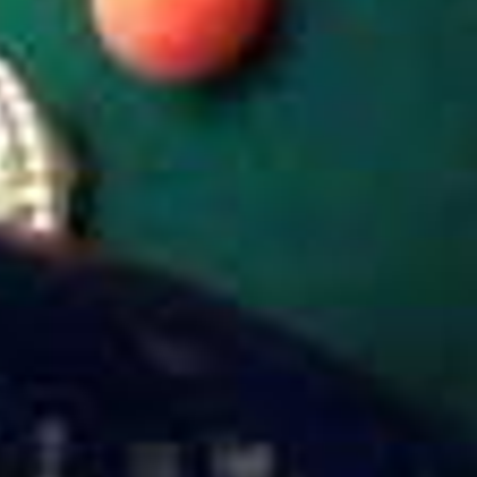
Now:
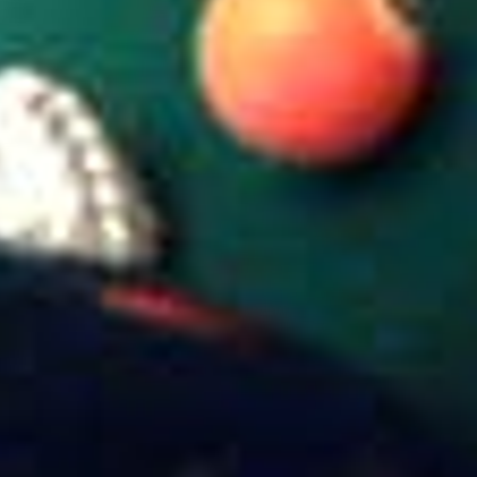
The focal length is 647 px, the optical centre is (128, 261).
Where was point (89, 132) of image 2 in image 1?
[15, 90]
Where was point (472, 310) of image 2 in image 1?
[324, 162]
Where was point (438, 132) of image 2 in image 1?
[290, 47]
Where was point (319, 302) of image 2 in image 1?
[209, 190]
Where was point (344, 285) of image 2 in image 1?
[227, 173]
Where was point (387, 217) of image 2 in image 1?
[256, 115]
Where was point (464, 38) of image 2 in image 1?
out of view
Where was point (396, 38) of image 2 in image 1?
out of view
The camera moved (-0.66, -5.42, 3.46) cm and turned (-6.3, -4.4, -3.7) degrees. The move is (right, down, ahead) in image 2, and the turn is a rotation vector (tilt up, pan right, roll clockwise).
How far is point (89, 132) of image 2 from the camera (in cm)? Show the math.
In image 1: (15, 90)
Lens distortion: too large to triangulate
Estimated depth ≈ 20.6 cm
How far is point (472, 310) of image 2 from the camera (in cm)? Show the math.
In image 1: (324, 162)
Lens distortion: too large to triangulate
Estimated depth ≈ 13.4 cm
